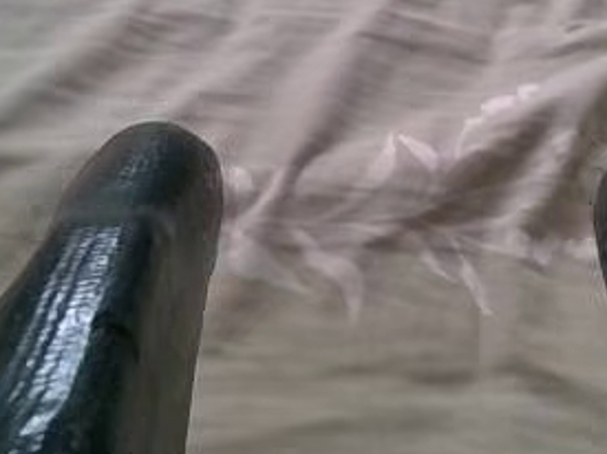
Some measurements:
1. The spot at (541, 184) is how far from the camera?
16.4 inches.
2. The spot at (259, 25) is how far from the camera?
18.7 inches.
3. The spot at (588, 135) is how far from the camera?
16.9 inches.
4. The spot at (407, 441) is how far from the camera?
14.0 inches.
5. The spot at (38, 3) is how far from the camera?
18.9 inches.
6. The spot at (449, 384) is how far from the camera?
14.5 inches.
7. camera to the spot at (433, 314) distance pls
15.1 inches.
